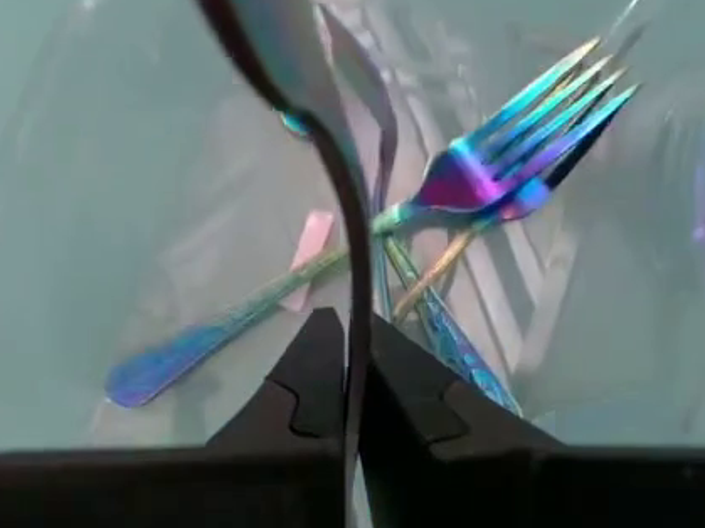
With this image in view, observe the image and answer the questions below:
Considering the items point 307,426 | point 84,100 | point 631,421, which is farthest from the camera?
point 84,100

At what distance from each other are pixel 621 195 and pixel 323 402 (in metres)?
0.17

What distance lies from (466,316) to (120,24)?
0.20m

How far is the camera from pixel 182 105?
230 millimetres

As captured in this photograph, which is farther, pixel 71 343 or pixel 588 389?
pixel 71 343

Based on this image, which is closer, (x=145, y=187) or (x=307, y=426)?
(x=307, y=426)

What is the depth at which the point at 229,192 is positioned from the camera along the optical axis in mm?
220

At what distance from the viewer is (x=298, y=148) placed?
219 millimetres

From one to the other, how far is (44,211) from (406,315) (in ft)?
0.54

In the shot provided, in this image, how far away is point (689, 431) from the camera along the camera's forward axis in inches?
7.42

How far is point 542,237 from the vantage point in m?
0.20

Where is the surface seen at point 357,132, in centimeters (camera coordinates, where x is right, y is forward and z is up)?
(0.1, 21.1, 5.1)

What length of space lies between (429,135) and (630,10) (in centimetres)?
9.0

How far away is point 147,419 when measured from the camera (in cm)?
20.5

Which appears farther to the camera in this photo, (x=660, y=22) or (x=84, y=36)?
(x=84, y=36)

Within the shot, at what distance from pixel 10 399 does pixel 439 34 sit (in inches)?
9.15

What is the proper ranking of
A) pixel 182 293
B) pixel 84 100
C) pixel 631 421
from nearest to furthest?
pixel 631 421 → pixel 182 293 → pixel 84 100

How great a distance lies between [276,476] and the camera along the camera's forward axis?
3.4cm

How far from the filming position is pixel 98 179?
22.8cm

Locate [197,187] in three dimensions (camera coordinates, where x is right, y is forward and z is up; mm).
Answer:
(-65, 222, 32)

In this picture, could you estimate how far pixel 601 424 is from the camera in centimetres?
19.1

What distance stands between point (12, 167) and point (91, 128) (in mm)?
43

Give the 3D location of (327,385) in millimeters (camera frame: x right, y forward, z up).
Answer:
(-4, 73, -16)
